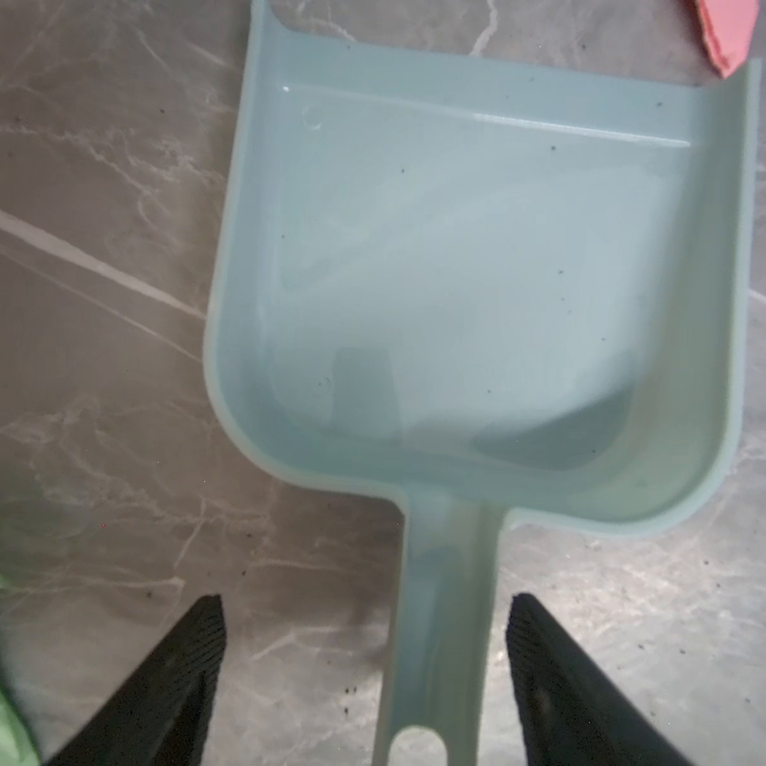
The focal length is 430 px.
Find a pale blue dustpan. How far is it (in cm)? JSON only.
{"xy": [473, 344], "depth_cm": 12.0}
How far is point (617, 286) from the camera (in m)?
0.119
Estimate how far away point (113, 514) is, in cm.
12.1
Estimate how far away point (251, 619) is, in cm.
12.0
